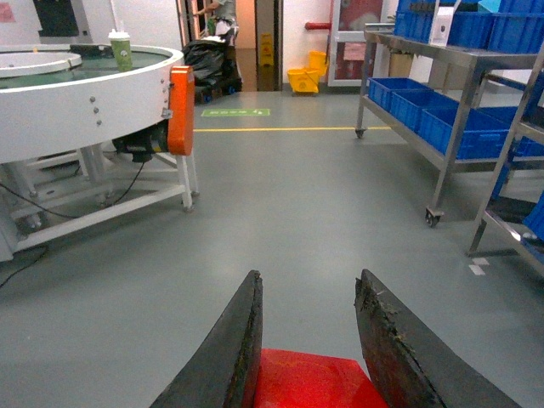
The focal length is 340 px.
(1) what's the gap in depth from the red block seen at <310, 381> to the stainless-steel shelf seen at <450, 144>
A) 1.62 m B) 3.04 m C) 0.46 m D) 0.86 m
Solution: A)
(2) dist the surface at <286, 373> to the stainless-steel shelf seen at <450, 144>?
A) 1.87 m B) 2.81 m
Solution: A)
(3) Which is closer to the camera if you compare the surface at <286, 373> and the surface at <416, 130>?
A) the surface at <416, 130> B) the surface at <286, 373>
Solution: B)
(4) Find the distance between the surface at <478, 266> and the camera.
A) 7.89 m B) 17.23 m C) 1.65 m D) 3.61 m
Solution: C)
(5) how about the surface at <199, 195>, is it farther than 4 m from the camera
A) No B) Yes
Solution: A)
